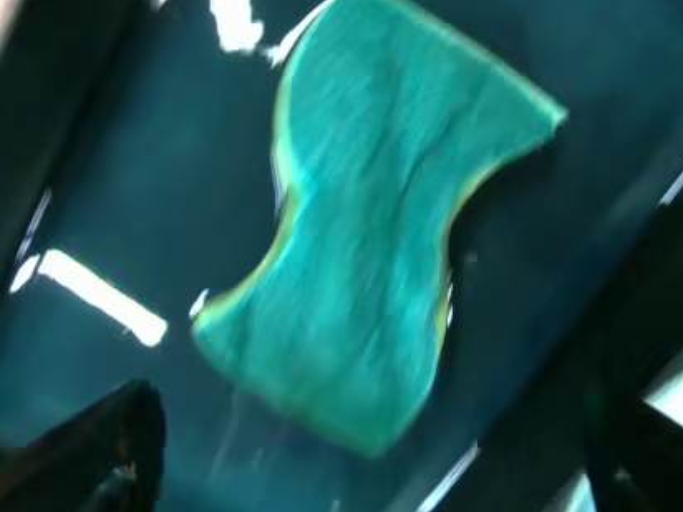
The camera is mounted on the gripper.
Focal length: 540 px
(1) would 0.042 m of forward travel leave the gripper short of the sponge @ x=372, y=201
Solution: Yep
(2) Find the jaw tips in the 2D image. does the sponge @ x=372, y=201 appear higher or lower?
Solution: Higher
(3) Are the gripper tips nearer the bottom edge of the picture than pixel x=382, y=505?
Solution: Nope
